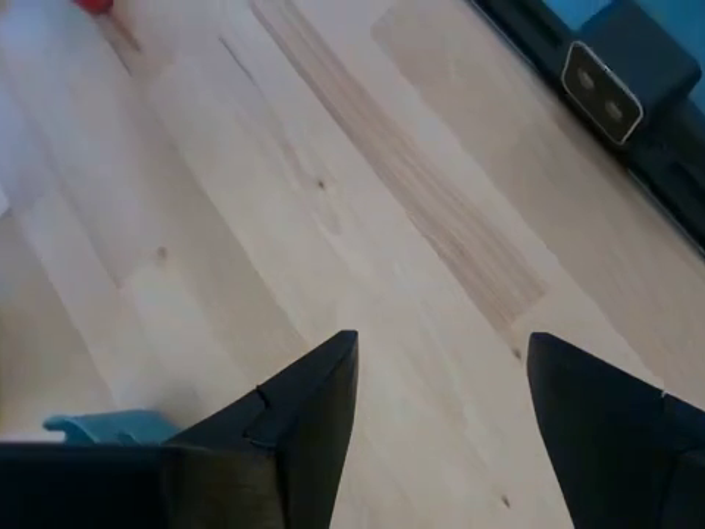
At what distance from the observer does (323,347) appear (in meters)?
0.096

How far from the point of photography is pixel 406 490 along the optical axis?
254mm

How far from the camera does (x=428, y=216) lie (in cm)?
25.8

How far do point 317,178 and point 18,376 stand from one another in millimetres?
277

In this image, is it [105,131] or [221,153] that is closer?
[221,153]

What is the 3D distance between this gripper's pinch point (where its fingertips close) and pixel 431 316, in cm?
14.8

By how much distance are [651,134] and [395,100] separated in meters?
0.134

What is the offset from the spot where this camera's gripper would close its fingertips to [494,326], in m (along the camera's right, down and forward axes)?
(0.053, 0.012, 0.133)

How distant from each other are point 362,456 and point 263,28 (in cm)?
26.7

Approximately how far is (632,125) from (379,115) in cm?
13.5

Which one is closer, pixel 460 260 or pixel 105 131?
pixel 460 260

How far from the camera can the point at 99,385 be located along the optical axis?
34.2cm

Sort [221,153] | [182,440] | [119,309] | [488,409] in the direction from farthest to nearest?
[119,309] > [221,153] > [488,409] > [182,440]

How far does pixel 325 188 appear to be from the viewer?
0.930 ft

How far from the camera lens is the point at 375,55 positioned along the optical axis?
0.277 m

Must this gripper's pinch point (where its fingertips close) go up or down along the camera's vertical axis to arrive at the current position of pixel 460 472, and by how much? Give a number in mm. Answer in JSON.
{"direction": "down", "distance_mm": 89}

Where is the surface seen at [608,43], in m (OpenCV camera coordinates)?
(0.100, -0.086, 0.176)

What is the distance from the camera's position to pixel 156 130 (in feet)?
1.100

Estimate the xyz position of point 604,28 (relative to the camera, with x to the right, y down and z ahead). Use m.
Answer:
(0.099, -0.092, 0.177)

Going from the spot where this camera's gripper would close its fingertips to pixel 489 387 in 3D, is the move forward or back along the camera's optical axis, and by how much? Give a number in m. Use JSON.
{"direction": "forward", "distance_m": 0.132}

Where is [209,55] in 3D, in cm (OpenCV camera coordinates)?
(-9.3, -13.8, 32.3)

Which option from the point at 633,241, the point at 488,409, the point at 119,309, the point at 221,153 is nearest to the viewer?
the point at 633,241

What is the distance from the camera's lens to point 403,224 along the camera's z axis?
0.263 m

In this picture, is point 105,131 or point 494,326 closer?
point 494,326

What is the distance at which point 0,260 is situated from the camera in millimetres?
387

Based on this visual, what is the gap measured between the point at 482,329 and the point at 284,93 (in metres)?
0.186

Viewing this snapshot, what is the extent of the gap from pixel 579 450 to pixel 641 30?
6.69 inches
